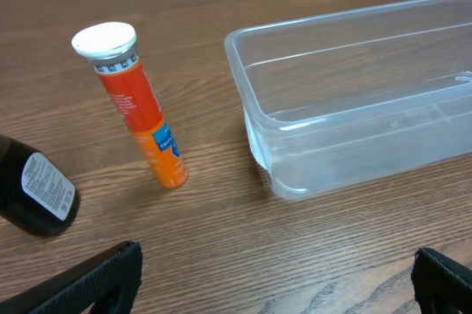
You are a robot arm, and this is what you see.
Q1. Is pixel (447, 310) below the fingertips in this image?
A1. yes

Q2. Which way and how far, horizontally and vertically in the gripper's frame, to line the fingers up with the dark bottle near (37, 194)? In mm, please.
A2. left by 173 millimetres, then down by 42 millimetres

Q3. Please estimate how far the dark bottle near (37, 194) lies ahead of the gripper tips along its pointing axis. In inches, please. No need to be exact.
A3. around 4 inches

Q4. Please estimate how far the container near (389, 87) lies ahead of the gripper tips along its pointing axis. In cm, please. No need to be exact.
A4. around 28 centimetres

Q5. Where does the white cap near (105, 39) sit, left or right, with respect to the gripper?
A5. left

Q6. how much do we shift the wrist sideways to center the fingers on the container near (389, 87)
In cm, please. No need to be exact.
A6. right by 14 centimetres

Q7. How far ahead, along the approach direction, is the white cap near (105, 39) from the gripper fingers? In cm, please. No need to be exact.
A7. around 10 centimetres

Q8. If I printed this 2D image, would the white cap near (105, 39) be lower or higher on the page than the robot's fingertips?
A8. higher

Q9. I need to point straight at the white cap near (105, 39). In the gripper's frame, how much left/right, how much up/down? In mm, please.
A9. left by 97 millimetres, then up by 62 millimetres

